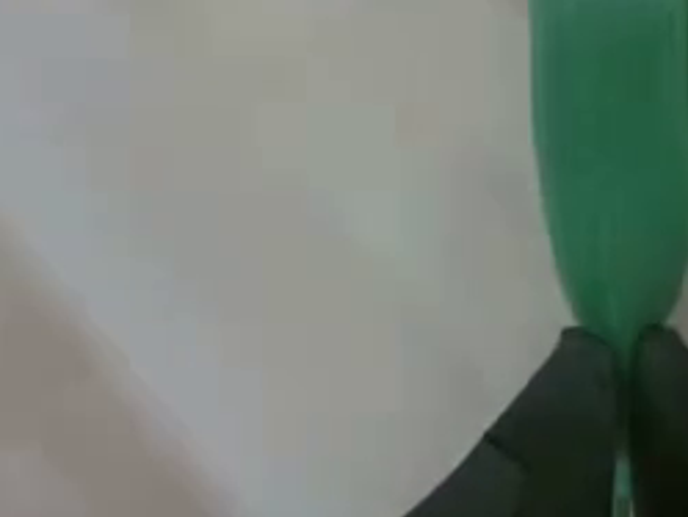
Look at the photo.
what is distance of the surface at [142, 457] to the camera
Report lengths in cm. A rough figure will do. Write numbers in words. fifteen centimetres
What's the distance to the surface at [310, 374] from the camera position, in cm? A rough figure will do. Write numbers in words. fourteen centimetres
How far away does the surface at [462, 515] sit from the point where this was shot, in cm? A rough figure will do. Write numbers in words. six centimetres
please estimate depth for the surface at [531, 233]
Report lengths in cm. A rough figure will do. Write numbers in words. thirteen centimetres
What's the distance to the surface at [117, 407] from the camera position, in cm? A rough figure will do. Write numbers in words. sixteen centimetres
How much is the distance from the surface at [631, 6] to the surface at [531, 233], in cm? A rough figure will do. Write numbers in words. four centimetres
